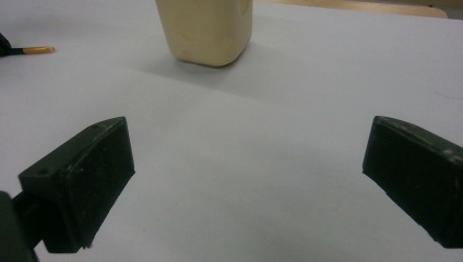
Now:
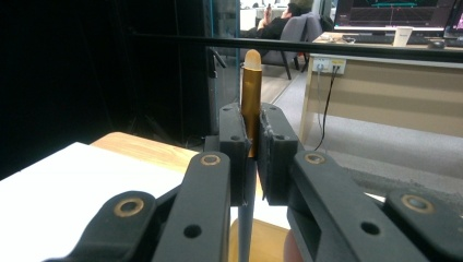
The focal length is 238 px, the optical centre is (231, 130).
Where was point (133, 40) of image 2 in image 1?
out of view
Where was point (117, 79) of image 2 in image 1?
out of view
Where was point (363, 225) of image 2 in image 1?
on the gripper
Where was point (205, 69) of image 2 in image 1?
out of view
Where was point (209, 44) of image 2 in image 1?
out of view
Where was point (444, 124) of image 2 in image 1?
out of view
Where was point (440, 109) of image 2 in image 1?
out of view
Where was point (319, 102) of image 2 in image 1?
out of view
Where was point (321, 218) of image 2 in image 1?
on the gripper
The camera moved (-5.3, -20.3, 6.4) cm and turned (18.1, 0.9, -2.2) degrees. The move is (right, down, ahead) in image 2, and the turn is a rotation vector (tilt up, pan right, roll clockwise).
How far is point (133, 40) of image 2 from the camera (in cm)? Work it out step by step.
Match in image 1: out of view, so can't triangulate
Depth by eye: about 133.2 cm
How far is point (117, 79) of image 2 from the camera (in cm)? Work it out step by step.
Match in image 1: out of view, so can't triangulate
Depth by eye: about 141.9 cm
